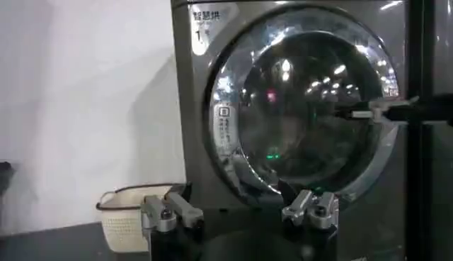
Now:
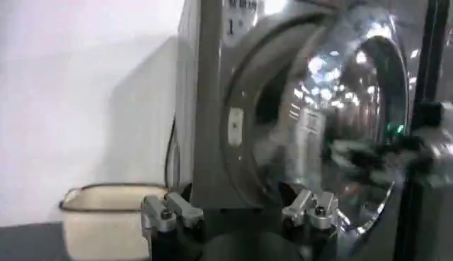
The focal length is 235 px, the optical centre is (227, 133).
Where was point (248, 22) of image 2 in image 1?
[214, 30]
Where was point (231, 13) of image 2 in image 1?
[198, 25]
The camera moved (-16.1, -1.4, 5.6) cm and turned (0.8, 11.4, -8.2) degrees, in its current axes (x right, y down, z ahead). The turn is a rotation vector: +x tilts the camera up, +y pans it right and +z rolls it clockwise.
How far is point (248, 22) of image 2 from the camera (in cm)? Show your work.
Same point in image 1: (214, 30)
Lens distortion: small
Without the rotation = (214, 30) rotated by (-0.8, -11.4, 8.2) degrees = (181, 27)
Disparity in x = 181 − 248 = -67 px
Pixels from centre = 181 − 227 = -46 px
Depth = (focal length × move right − pixels from centre × move ahead) / disparity = (235 × (-16.1) − (-46) × 5.6) / (-67) = (-3783.5 − (-257.6)) / (-67) = -3525.9 / (-67) = 52.6 cm
